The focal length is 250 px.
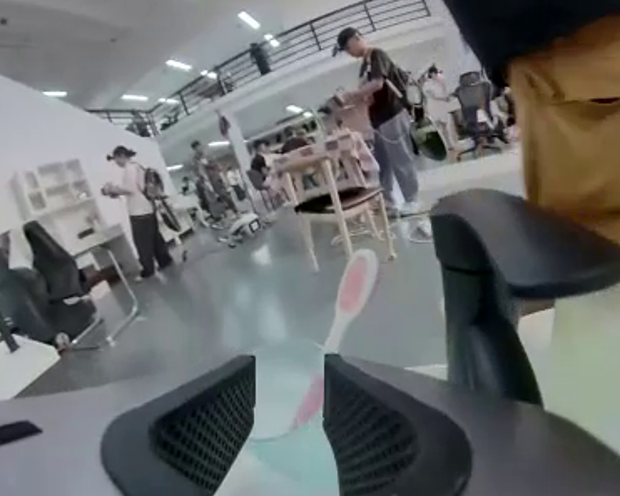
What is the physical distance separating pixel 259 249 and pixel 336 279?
1.183 meters

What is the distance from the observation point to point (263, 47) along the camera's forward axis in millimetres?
4799

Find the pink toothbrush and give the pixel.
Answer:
[355,281]

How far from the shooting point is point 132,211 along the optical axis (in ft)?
8.216

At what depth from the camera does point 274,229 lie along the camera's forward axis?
2.967m

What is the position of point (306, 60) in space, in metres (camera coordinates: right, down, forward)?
(-0.006, -3.889, 4.489)

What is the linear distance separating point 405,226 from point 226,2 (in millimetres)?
6501

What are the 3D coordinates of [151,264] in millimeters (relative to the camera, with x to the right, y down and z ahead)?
(-1923, 223, 2728)

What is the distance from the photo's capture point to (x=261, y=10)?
14.266 ft

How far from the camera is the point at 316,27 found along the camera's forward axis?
4379 mm

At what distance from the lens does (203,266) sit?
246.6 centimetres

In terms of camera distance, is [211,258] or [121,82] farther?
[121,82]

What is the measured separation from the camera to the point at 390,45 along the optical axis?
4112 millimetres

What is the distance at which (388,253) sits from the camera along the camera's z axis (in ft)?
4.943

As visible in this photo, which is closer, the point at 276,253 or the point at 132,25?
the point at 276,253

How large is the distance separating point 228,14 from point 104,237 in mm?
5672

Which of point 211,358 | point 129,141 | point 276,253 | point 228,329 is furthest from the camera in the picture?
point 129,141

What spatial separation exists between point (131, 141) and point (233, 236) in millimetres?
2884
